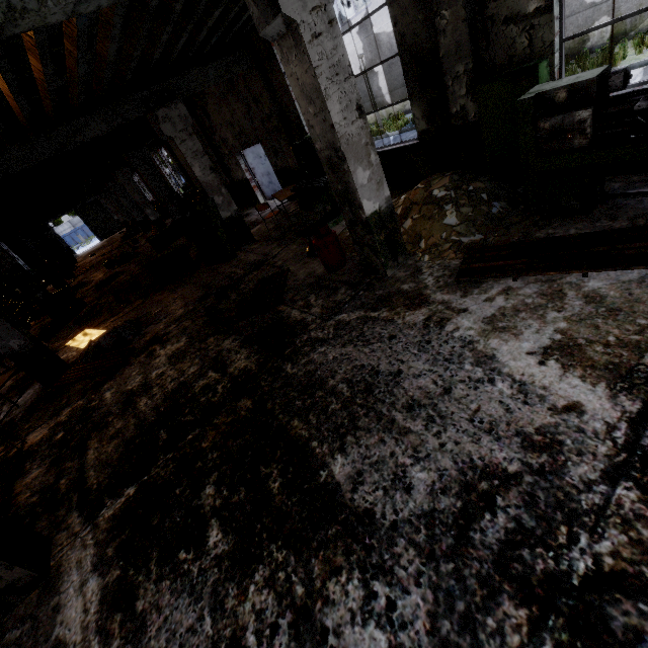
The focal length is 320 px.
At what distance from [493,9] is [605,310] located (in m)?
4.78

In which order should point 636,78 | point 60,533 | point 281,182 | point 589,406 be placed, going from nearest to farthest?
point 589,406 < point 60,533 < point 636,78 < point 281,182

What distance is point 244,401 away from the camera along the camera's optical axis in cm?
426

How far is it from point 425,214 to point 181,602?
5781mm

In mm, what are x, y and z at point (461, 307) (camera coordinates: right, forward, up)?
(1670, 3943, 203)

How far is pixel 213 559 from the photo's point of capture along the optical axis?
2789mm

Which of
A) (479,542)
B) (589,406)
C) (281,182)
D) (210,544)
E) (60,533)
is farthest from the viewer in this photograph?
(281,182)

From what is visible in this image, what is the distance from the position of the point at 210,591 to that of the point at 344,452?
152 cm

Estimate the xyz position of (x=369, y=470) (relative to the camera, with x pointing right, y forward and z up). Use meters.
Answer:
(0.39, 2.83, -1.28)

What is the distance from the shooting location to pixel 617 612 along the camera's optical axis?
1682 mm

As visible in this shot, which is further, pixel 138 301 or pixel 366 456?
pixel 138 301

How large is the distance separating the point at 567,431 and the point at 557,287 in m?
1.82

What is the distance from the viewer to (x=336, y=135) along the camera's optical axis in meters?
4.05

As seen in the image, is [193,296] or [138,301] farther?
[138,301]

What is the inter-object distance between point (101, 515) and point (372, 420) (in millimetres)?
3326

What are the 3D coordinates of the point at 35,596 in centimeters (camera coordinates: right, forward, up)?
(-288, 324, -273)

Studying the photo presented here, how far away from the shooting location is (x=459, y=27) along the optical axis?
4.99 metres

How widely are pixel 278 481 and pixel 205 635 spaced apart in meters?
1.15

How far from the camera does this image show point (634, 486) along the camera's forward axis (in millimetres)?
2031

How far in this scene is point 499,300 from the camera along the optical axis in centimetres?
377

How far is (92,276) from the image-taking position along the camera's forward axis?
18.5 meters

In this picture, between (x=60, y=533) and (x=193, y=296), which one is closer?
(x=60, y=533)

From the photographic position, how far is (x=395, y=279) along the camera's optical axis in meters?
5.04
